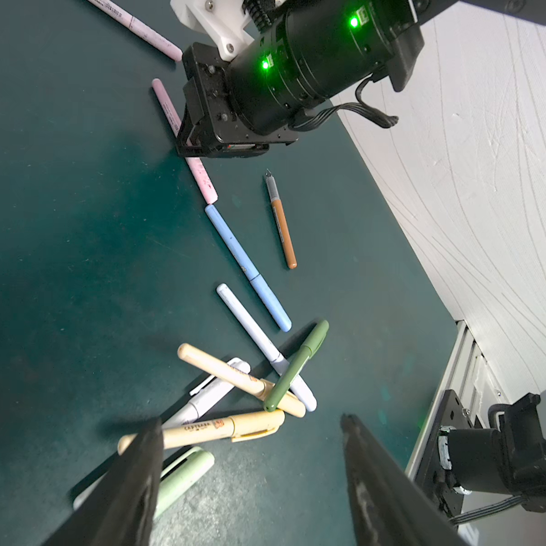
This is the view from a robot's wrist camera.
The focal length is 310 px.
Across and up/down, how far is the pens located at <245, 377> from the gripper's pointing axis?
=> 0.2 centimetres to the left / 9.2 centimetres down
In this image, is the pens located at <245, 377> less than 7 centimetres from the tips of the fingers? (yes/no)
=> No
